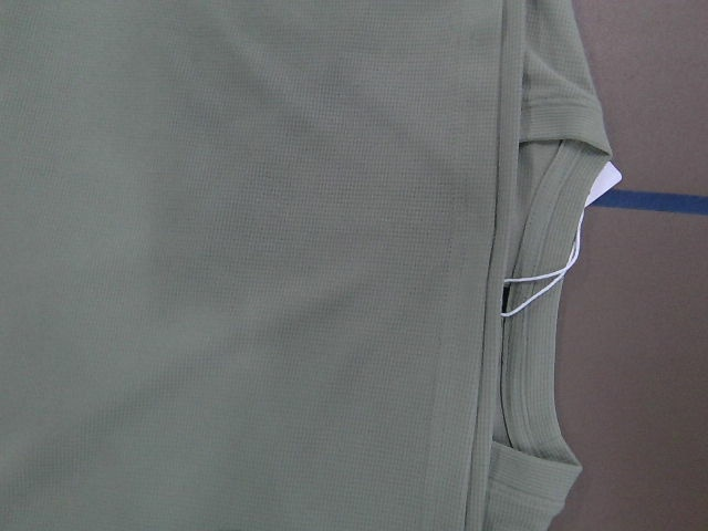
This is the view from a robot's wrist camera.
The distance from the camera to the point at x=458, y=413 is eleven inches.
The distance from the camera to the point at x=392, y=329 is eleven inches.
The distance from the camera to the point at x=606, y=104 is eleven inches.
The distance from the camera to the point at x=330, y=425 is eleven inches.
